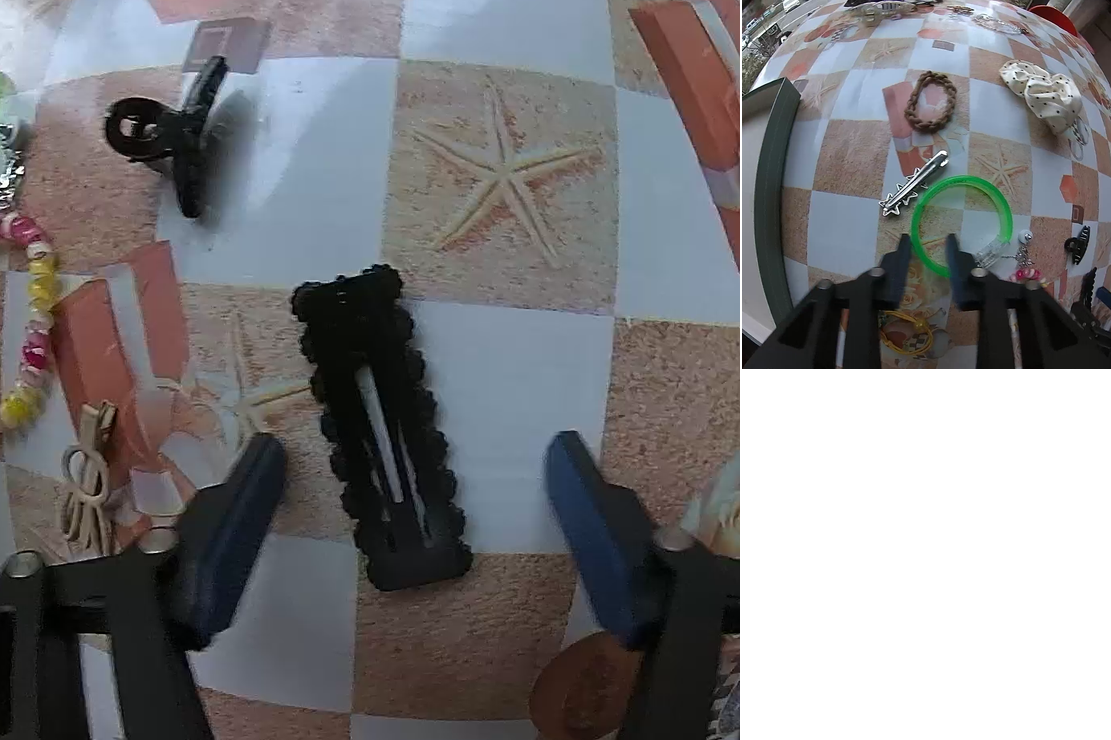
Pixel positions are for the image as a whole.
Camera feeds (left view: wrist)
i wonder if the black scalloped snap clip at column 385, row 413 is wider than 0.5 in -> Yes
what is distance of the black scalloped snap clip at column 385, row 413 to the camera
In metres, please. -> Around 0.118 m
